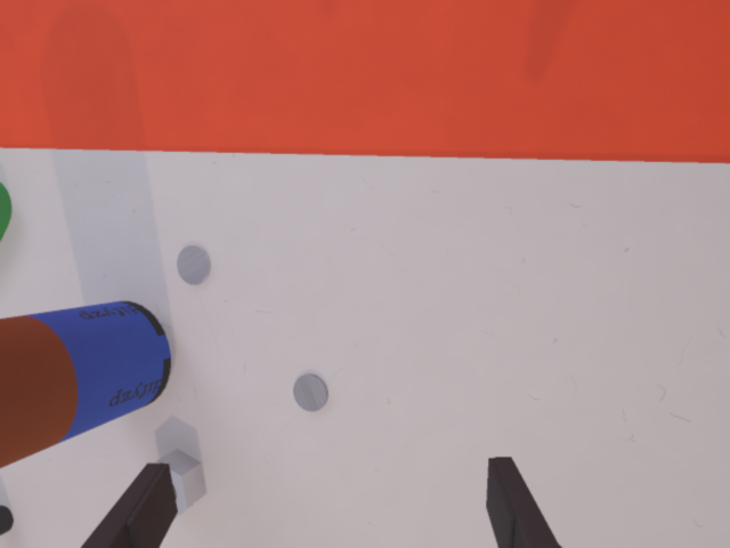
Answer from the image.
Prompt: What's the depth of the can near (76, 372) in this frame, in centimeters?
Response: 21.5 cm

Prompt: how far apart the can near (76, 372) and the coin near (310, 392)
Report lengths in centimeters.
Response: 11.1 cm

Prompt: From the camera's point of view, which is nearer: the spot at (426, 9) or the nut near (185, 478)?
Response: the spot at (426, 9)

Prompt: The spot at (67, 105) and the coin near (310, 392): which of them is farther from the lens?
Response: the spot at (67, 105)

Prompt: Quick one: depth of the spot at (449, 419), in centimeters?
Response: 22.1 cm

Prompt: Using depth, how far is the nut near (185, 478) from the spot at (549, 191), in centimeters?
Response: 24.4 cm

Prompt: How far apart, point to point, are the spot at (426, 9) and the spot at (67, 105), in centimeters?
Response: 23.3 cm

Prompt: Where along the depth axis is the spot at (532, 49), counting from the camera, in centimeters?
Response: 20.0 cm

